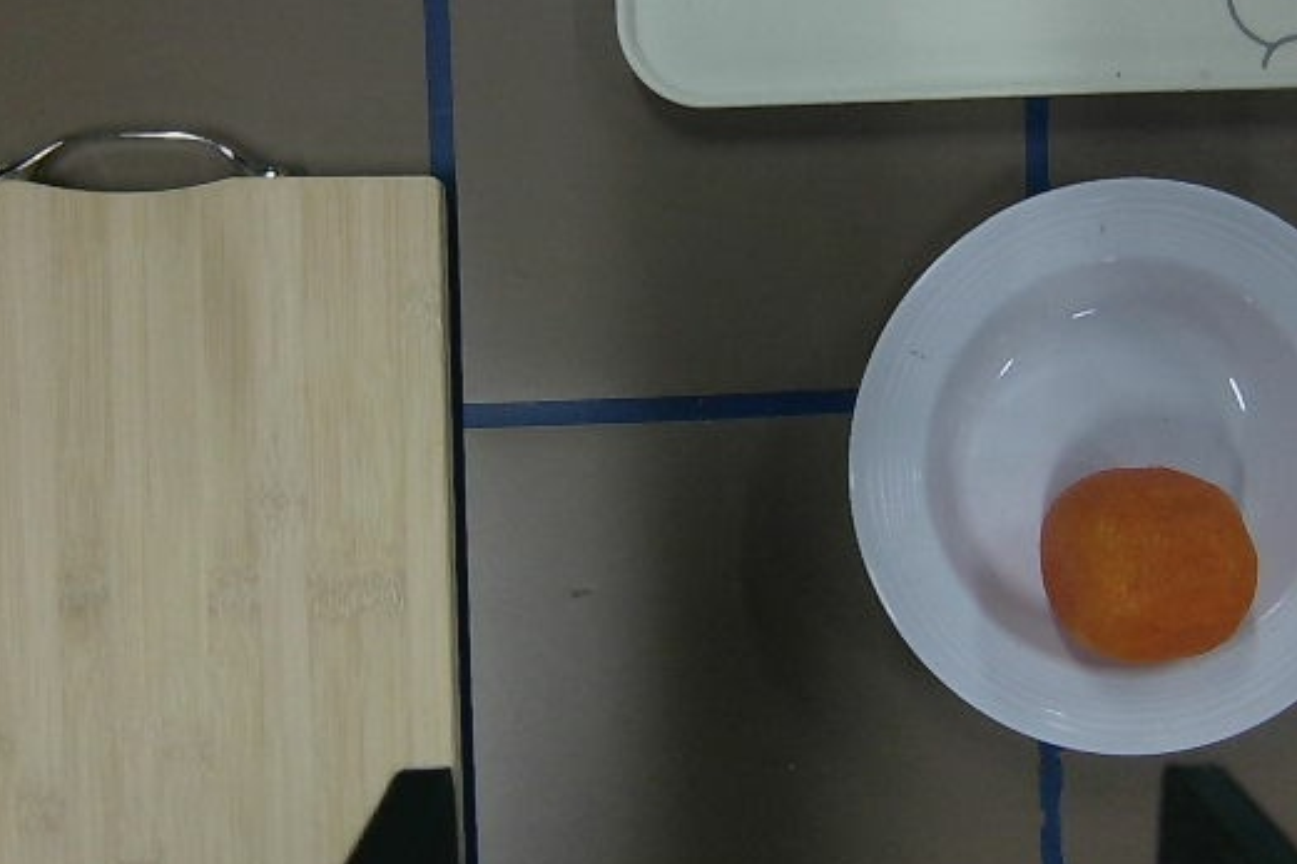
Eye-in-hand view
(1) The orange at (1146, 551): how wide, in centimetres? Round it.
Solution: approximately 7 cm
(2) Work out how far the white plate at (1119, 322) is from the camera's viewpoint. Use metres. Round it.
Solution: approximately 0.47 m
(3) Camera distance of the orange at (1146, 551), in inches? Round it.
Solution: approximately 16 in
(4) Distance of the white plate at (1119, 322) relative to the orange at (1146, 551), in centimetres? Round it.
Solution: approximately 10 cm
